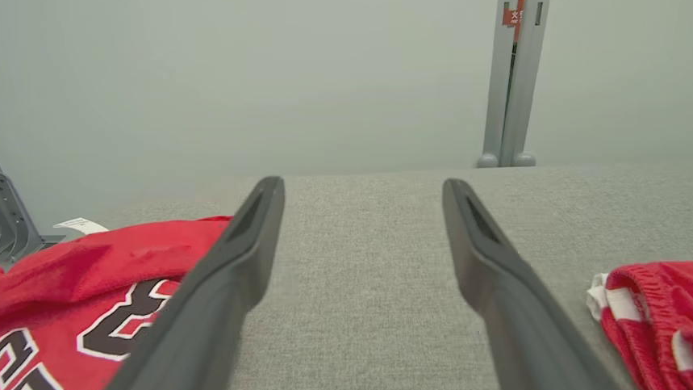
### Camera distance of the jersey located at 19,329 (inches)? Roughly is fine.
From the lens, the jersey located at 19,329 is about 8 inches away.

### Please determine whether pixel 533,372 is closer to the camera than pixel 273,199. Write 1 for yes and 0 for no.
1

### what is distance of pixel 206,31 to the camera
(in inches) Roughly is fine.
Relative to the camera, pixel 206,31 sits at a depth of 25 inches.

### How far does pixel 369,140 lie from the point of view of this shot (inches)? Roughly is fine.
The distance between the lens and pixel 369,140 is 28 inches.

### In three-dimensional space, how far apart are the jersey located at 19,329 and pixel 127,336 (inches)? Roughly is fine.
As the crow flies, the jersey located at 19,329 to pixel 127,336 is 2 inches.

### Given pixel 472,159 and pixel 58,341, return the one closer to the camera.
Of pixel 472,159 and pixel 58,341, the camera is closer to pixel 58,341.

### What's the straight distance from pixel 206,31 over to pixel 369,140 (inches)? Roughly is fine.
The 3D distance between pixel 206,31 and pixel 369,140 comes to 13 inches.

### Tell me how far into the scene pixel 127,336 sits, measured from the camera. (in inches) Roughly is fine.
From the look of it, pixel 127,336 is 8 inches from the camera.

